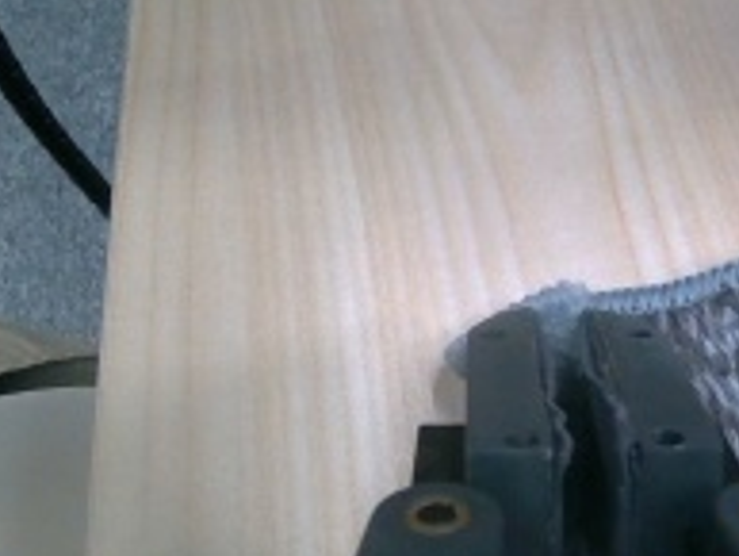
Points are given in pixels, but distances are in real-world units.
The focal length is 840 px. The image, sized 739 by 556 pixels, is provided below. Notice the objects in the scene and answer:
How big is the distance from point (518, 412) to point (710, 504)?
20 millimetres

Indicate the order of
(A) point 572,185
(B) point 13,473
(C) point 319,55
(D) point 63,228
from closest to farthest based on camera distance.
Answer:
(A) point 572,185
(C) point 319,55
(B) point 13,473
(D) point 63,228

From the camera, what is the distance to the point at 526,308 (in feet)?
0.39

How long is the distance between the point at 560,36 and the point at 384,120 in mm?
38

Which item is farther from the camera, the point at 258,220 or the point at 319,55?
the point at 319,55

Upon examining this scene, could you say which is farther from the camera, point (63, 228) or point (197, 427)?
point (63, 228)

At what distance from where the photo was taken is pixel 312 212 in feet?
0.45

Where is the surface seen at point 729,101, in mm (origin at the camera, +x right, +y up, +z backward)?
(64, 32, -143)

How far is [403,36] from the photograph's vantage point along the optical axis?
15.9 centimetres

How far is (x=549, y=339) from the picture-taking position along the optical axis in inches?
3.84

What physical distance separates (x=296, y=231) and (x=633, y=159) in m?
0.06

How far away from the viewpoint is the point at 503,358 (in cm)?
9.0

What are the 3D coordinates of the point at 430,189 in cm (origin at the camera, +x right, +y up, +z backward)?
(1.0, 1.4, -13.8)

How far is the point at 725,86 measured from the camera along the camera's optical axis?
5.70 inches

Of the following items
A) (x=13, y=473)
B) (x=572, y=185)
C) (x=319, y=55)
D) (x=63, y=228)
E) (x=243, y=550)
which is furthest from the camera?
(x=63, y=228)

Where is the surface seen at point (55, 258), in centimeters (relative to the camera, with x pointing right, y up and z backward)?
(-33.3, 1.9, -95.3)

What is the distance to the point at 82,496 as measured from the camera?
0.615ft

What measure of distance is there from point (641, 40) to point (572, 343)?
0.08 metres

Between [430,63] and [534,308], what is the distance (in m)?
0.06

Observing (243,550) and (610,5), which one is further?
(610,5)

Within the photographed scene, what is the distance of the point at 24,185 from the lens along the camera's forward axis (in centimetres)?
101.4

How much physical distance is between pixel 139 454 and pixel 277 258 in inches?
1.40

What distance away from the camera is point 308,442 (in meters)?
0.12
